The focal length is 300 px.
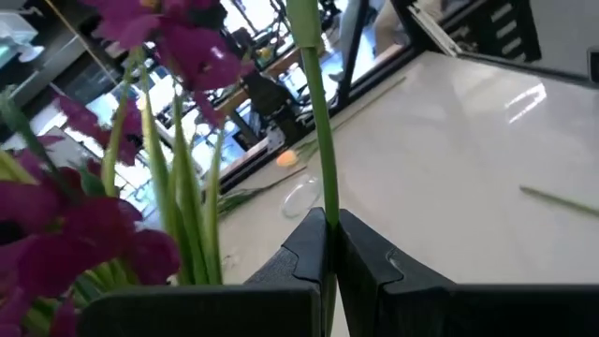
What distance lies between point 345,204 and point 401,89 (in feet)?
0.956

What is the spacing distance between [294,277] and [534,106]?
43.1 centimetres

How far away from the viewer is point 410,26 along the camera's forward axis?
0.632 meters

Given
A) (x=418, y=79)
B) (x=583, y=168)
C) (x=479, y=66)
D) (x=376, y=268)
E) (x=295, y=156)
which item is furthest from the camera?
(x=295, y=156)

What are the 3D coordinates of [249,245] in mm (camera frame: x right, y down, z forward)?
(-97, 135, 554)

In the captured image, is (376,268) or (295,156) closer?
(376,268)

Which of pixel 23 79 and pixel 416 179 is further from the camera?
pixel 23 79

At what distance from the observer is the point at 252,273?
0.488 m

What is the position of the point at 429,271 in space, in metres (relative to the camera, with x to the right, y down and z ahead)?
(0.027, 0.021, 0.064)

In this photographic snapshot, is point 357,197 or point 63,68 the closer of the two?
point 357,197

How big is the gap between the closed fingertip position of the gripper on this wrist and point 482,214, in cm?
27.0

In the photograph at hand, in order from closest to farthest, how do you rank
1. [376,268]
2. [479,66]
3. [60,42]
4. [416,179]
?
[376,268]
[416,179]
[479,66]
[60,42]

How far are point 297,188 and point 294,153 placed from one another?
0.116 m

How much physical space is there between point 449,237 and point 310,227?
280 millimetres

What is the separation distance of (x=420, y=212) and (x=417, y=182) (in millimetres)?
52

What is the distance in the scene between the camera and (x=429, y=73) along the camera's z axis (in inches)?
23.00

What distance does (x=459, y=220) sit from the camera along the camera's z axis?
1.065 ft

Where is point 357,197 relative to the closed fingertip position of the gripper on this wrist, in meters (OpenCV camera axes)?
(0.074, 0.019, 0.351)

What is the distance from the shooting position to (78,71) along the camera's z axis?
387.8 centimetres

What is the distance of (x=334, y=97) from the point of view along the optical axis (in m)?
0.733

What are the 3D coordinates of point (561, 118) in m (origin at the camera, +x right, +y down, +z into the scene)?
(0.286, -0.059, 0.332)

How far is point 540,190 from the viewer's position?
291 mm

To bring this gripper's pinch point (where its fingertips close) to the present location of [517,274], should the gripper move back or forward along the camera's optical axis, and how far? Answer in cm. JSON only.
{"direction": "forward", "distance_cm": 14.4}

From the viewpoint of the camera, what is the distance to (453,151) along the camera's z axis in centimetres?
40.1

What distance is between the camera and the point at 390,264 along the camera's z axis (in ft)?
0.216

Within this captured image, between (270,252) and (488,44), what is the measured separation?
25.17 inches

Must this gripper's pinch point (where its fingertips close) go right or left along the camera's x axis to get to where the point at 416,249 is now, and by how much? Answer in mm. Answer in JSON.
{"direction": "right", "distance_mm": 116}
